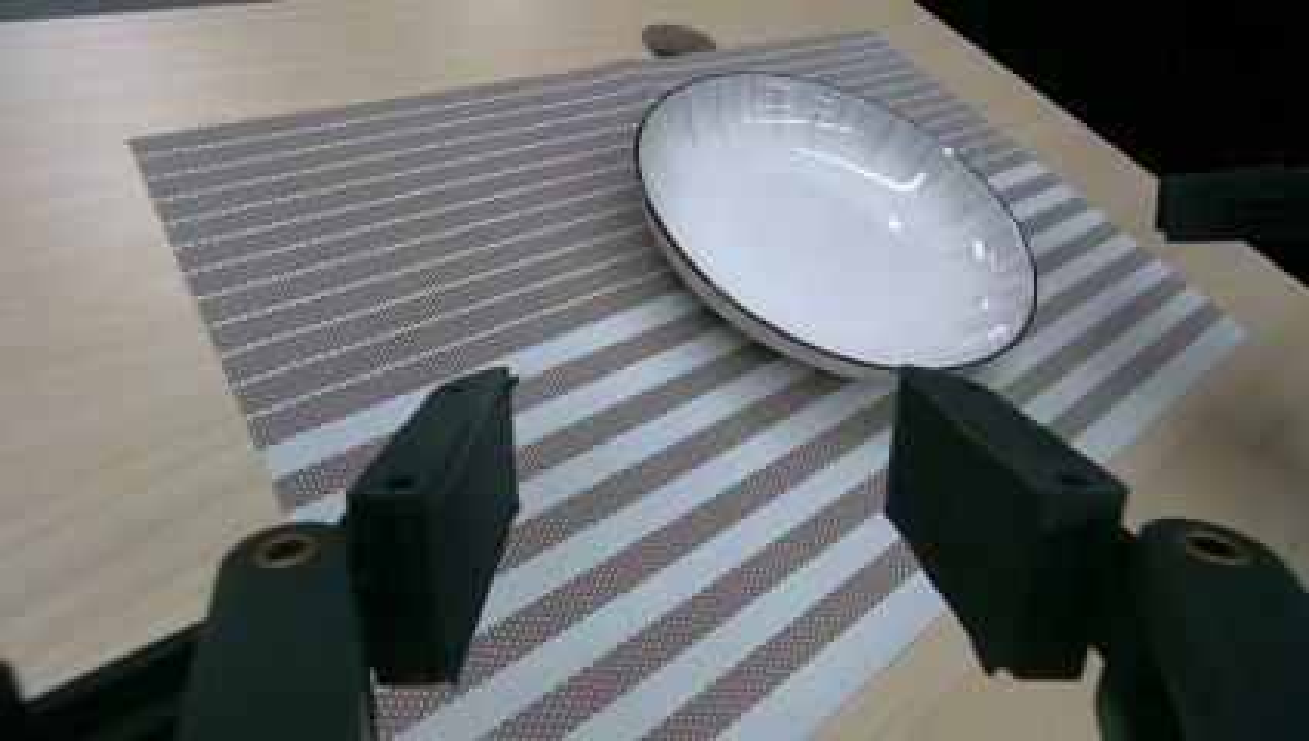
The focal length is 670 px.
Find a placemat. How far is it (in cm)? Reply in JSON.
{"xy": [412, 239], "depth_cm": 26.0}
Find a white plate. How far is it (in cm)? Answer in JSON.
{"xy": [838, 236], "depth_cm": 32.2}
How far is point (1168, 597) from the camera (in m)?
0.058
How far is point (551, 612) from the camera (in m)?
0.190
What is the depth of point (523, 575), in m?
0.195
